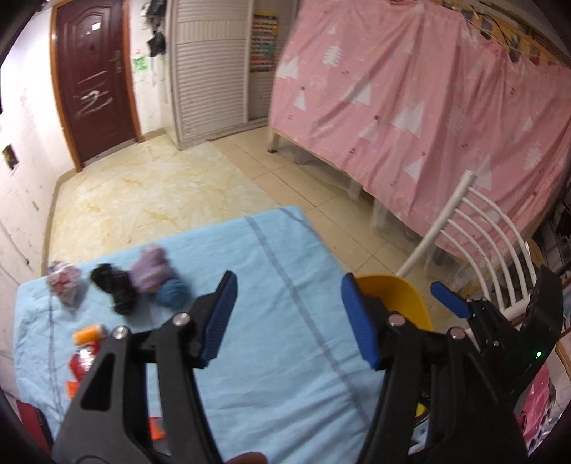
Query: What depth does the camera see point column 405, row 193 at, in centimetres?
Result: 112.1 centimetres
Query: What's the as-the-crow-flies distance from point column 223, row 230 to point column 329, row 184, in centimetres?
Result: 146.1 centimetres
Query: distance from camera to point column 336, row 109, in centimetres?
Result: 127.0 centimetres
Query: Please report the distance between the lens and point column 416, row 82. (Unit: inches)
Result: 34.3 inches
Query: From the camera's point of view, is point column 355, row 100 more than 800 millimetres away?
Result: Yes
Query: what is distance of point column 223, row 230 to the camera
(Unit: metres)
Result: 0.303 metres
